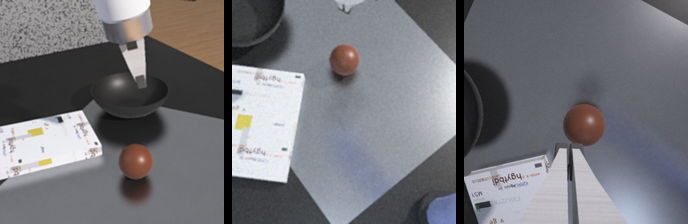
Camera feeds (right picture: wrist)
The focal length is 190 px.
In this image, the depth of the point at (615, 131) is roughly 31.8 centimeters.
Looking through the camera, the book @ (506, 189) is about 31.8 centimeters away.
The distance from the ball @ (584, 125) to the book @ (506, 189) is 18.1 centimeters.
